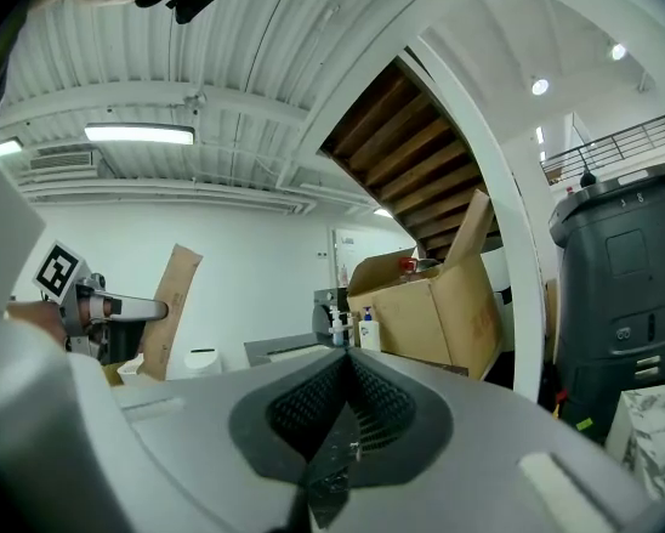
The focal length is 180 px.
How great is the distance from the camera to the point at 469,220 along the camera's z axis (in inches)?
15.77

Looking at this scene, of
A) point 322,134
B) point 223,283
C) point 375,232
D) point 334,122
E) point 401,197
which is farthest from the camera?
point 375,232

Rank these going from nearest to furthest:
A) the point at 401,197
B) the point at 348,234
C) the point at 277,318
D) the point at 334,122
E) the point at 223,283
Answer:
the point at 334,122 → the point at 401,197 → the point at 223,283 → the point at 277,318 → the point at 348,234

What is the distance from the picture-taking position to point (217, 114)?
1371 mm

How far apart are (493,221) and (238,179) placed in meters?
3.538

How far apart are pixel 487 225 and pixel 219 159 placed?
286.4 centimetres

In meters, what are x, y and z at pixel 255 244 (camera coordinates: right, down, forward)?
(-1.181, -0.328, 2.715)

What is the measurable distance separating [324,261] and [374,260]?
7.855 feet

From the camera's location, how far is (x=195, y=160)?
1.930 m

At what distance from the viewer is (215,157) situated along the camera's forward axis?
77.33 inches

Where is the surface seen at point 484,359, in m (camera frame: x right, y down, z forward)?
(0.563, 0.361, 0.516)

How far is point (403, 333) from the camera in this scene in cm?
61.4

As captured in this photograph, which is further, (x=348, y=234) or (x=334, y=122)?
(x=348, y=234)

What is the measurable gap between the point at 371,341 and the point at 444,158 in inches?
70.88

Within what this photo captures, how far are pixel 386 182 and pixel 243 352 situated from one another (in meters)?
2.941

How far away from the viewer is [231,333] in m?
2.295

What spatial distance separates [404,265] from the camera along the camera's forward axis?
104.6cm

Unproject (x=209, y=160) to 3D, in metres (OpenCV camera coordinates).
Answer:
(-1.651, -1.366, 2.000)

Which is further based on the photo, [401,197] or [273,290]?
[273,290]

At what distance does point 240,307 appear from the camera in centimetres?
243.6

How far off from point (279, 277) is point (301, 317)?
0.710 metres

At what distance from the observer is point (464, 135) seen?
1167mm

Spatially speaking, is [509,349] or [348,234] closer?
[509,349]
